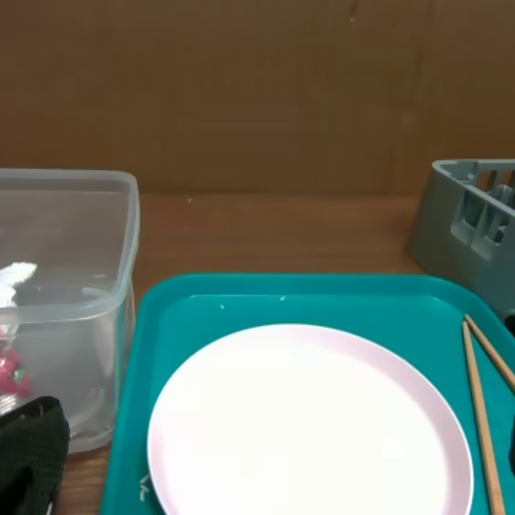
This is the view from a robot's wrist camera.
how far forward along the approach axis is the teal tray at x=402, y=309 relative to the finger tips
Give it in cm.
29cm.
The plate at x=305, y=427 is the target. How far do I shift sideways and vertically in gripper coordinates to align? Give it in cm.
Right by 1cm, down by 15cm.
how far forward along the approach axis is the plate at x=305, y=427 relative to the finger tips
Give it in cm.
15cm.
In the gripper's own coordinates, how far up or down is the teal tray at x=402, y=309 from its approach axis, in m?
Down by 0.15m.
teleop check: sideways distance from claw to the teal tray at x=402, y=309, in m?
Right by 0.10m.
